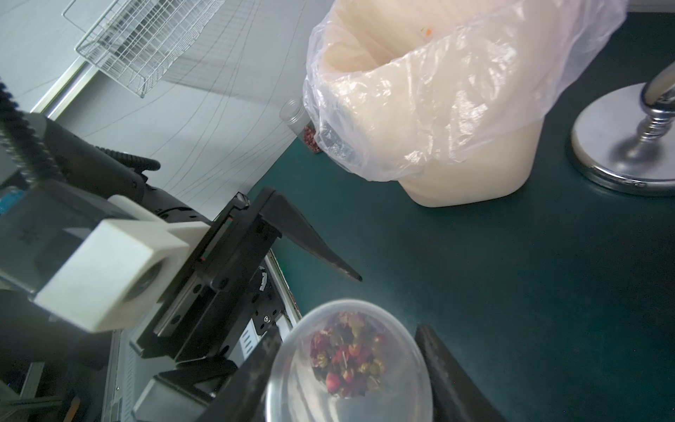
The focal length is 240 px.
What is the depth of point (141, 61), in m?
0.467
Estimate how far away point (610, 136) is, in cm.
30.5
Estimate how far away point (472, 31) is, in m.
0.156
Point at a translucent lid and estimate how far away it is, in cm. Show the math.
Location: (350, 368)
Opposite edges: (275, 360), (423, 360)
Apparent span = 423 − 275 = 148 px
True span ≈ 5.1 cm
Distance from the camera = focal length × true span ÷ apparent span = 240 × 5.1 ÷ 148 = 8.3 cm
